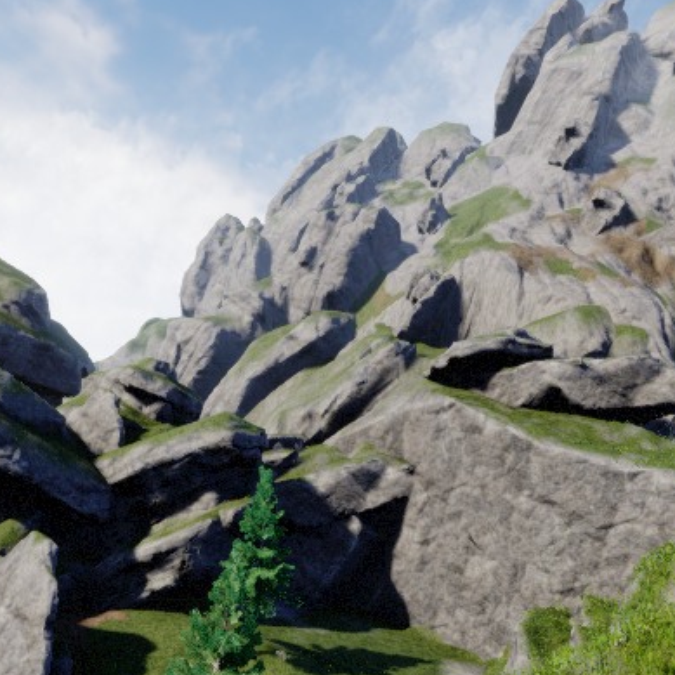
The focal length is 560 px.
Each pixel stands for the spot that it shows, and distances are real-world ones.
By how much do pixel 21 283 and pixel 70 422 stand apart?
28307 mm

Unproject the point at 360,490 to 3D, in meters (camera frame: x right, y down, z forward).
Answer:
(1.61, 12.42, 44.42)

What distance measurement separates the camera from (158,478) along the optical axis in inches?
1415

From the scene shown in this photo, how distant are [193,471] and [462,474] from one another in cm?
1978

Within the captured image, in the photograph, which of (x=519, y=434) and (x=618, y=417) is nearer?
(x=519, y=434)

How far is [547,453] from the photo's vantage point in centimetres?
3817

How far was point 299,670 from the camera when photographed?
96.3 feet

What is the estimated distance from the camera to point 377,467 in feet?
147

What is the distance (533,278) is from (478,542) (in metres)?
40.5

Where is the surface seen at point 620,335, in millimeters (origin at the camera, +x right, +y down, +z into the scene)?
(27951, 248, 61146)

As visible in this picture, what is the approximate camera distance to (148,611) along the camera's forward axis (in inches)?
1310

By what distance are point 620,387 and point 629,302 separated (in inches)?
913

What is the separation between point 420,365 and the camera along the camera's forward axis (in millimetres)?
63096

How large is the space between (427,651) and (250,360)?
46.6 metres

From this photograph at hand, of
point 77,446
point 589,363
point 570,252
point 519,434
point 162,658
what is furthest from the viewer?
point 570,252

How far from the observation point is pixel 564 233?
8476 cm

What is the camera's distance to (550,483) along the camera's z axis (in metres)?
37.2

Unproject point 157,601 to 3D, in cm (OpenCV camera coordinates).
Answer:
(-1189, 1746, 3401)

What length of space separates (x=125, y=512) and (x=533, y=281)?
54511 millimetres

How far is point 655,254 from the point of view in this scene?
3167 inches

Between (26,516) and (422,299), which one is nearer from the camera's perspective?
(26,516)

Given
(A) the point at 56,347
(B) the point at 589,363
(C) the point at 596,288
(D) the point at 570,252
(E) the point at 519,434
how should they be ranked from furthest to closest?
(D) the point at 570,252 → (C) the point at 596,288 → (A) the point at 56,347 → (B) the point at 589,363 → (E) the point at 519,434
